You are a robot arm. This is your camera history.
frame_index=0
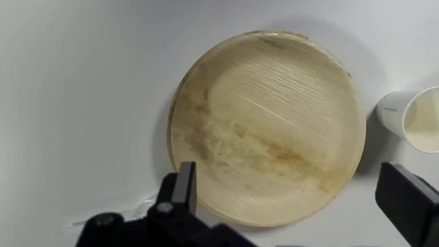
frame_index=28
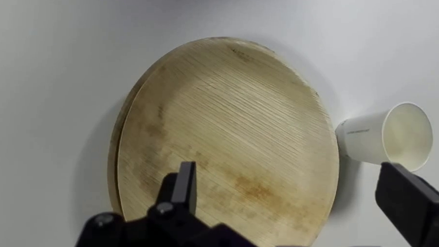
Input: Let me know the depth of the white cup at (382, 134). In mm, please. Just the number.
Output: 355
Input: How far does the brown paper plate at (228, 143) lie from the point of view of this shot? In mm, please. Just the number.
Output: 355
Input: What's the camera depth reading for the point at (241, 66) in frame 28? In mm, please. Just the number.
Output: 361
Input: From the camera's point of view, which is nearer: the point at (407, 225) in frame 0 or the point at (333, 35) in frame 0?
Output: point at (407, 225) in frame 0
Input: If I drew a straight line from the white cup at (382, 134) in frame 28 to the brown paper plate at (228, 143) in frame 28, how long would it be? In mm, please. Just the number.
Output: 164
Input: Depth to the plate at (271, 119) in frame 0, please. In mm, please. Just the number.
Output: 439
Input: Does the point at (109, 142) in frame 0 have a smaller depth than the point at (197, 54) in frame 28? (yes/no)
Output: no
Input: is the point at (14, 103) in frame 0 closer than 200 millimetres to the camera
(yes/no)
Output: no
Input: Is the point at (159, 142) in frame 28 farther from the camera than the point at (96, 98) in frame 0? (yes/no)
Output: no
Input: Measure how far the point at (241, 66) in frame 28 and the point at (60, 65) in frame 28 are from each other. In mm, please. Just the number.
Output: 183
